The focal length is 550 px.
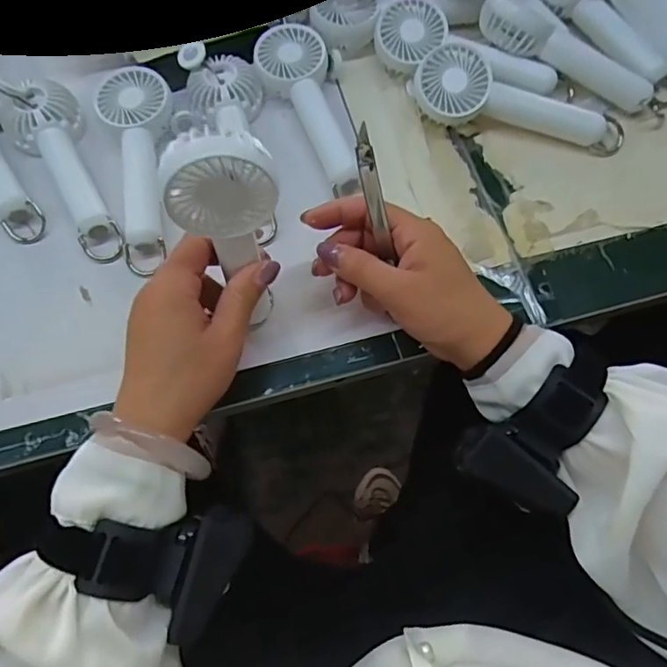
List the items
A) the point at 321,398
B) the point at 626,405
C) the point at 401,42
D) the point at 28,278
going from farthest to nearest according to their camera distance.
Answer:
1. the point at 321,398
2. the point at 401,42
3. the point at 28,278
4. the point at 626,405

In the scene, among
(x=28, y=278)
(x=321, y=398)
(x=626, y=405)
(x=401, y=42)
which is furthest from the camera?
(x=321, y=398)

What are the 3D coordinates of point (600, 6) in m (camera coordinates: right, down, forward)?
(0.221, -0.270, 0.453)

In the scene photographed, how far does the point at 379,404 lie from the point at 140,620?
0.871m

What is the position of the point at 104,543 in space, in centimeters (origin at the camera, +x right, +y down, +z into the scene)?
(-11.1, 10.2, 26.7)

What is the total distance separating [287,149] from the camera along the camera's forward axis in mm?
433

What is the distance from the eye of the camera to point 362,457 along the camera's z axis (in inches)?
43.77

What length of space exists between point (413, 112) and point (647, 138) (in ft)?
0.616

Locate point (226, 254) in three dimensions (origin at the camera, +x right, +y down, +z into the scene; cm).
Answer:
(-6.2, -4.6, 31.9)

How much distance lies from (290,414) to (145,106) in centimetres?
75.6

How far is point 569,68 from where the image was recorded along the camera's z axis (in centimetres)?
45.4

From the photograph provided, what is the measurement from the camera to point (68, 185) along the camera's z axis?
402 mm

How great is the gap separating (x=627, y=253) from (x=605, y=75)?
0.513 feet

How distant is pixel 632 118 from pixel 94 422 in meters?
0.455

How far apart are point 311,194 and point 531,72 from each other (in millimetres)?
201

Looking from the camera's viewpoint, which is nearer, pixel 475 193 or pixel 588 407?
pixel 588 407

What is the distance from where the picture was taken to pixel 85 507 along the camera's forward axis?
26.9 centimetres

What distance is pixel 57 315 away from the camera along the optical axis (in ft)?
1.266

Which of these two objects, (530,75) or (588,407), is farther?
(530,75)

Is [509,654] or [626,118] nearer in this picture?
[509,654]

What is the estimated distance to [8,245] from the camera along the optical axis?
0.404 m

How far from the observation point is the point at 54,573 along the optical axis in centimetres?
26.4

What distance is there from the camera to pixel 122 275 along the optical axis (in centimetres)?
39.5
